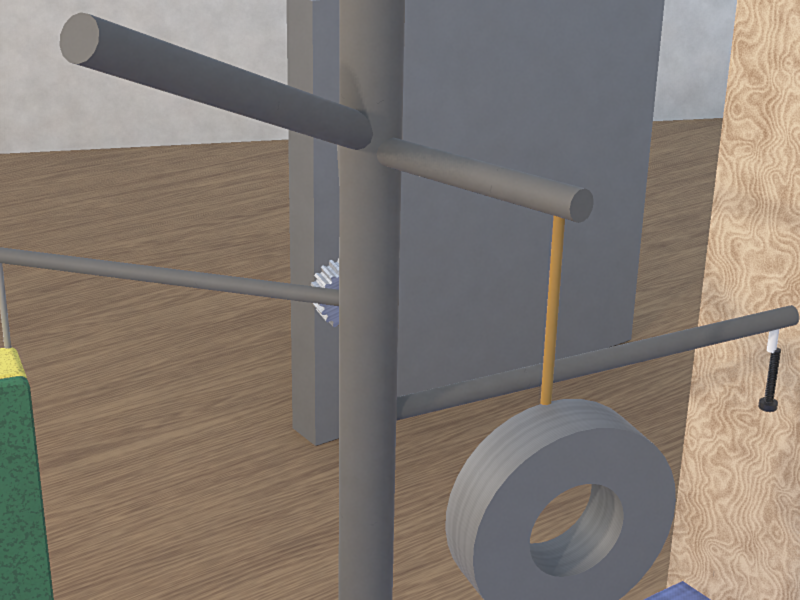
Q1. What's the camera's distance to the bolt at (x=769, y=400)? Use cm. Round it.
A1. roughly 55 cm

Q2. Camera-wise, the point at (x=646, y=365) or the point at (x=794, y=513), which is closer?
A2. the point at (x=794, y=513)

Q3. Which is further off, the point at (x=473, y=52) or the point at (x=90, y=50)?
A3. the point at (x=473, y=52)

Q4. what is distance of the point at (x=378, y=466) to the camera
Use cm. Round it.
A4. roughly 48 cm

